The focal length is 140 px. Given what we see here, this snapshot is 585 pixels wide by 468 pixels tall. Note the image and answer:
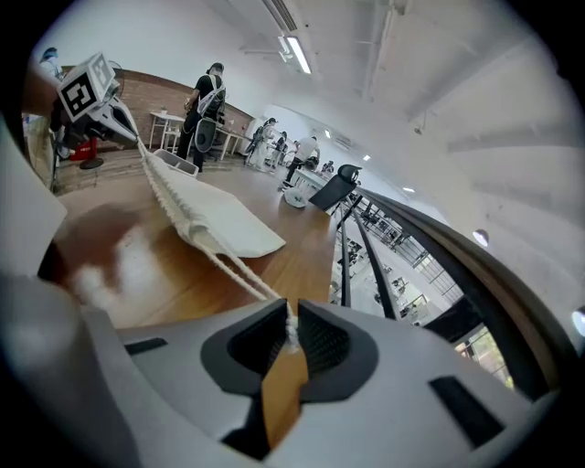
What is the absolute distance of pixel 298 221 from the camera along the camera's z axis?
532 millimetres

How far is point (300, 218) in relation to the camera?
1.877ft

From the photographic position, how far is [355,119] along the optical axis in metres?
2.869

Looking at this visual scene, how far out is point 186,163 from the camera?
1.046 ft

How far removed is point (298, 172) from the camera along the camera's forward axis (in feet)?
6.251

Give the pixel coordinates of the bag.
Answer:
(219, 218)

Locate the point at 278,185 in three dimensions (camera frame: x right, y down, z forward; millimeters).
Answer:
(-87, -285, 814)

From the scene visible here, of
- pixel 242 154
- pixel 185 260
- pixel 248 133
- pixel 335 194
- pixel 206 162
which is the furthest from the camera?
pixel 242 154

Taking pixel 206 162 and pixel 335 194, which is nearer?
pixel 335 194

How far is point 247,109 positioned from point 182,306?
4719mm

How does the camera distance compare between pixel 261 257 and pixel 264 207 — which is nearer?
pixel 261 257

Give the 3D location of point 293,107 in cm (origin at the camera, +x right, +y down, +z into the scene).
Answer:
(4.2, -367.1, 324.0)

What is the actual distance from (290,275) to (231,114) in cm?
437.3

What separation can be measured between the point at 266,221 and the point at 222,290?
261mm

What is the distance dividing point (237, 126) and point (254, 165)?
128.5cm

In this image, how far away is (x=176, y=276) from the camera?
16.4cm

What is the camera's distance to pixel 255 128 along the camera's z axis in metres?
3.767

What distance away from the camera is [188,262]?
7.56 inches
